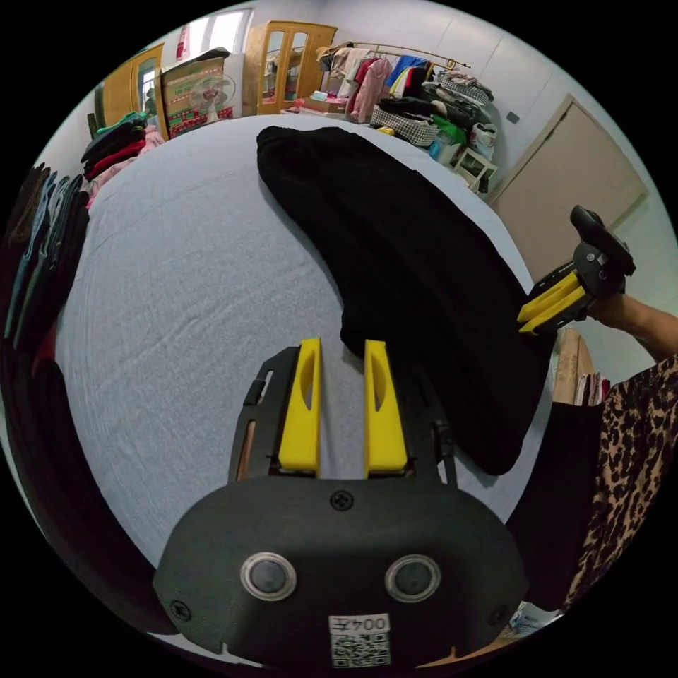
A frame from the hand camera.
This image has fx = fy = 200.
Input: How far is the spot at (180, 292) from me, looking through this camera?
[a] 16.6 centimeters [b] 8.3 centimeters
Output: [a]
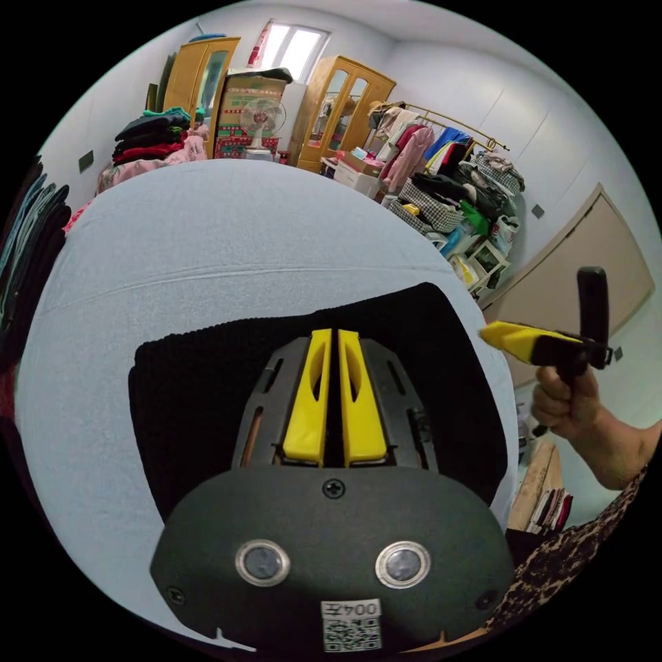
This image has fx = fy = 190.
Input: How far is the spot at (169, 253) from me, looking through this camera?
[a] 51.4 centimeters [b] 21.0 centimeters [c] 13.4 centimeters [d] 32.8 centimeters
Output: [b]
